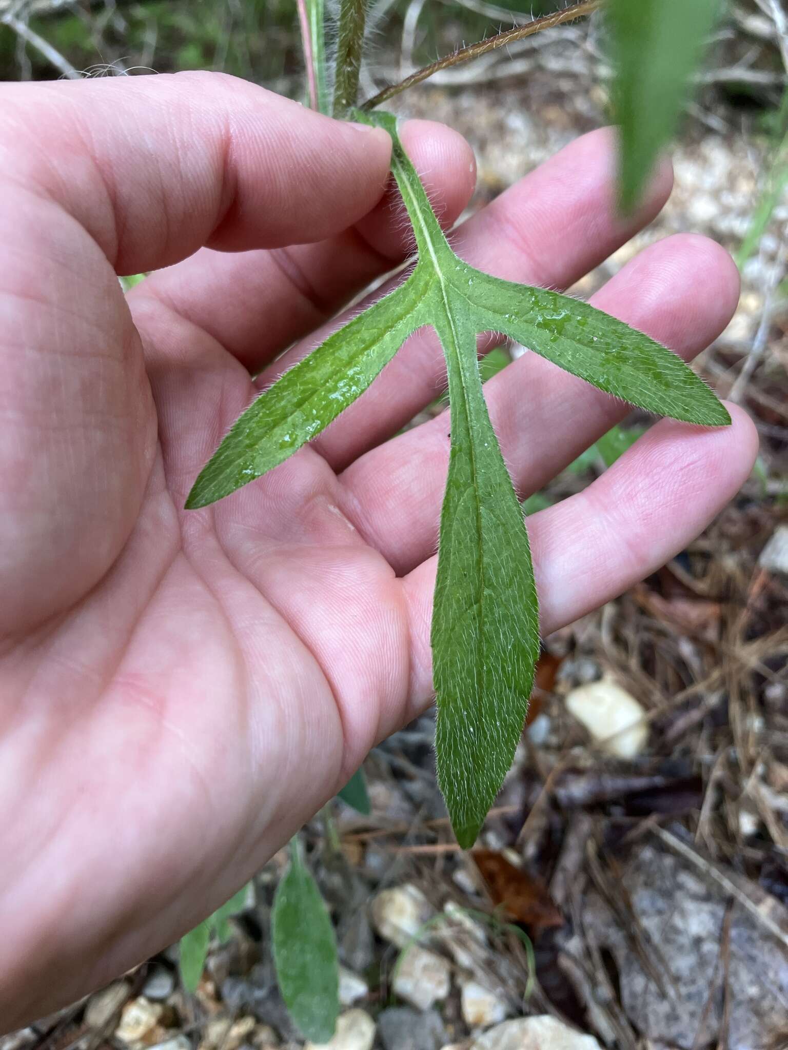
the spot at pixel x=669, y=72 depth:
7.6 cm
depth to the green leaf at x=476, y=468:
18.3 cm
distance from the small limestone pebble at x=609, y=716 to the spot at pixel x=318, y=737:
11.1 cm
